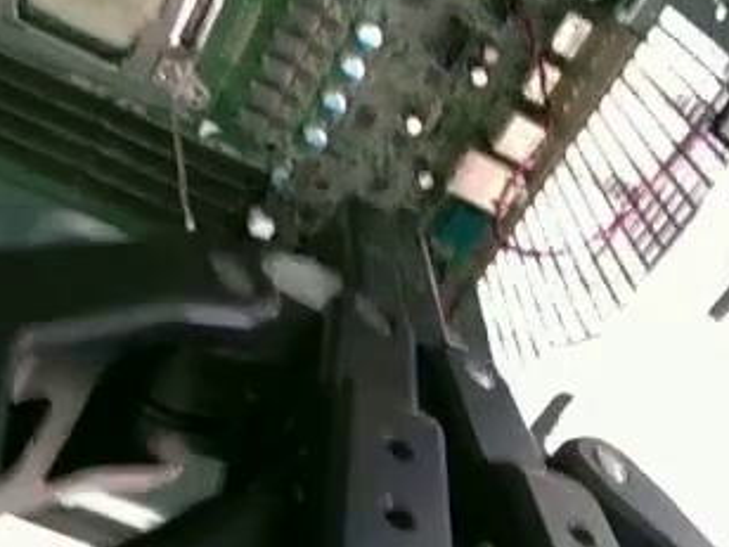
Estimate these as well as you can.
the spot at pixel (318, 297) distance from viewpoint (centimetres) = 12.6
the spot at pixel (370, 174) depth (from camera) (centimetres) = 36.4
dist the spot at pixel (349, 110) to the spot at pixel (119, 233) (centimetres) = 10.4
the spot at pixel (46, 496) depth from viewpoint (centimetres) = 9.7
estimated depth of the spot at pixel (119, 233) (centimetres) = 37.2
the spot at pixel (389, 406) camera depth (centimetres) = 9.8
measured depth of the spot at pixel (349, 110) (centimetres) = 35.1
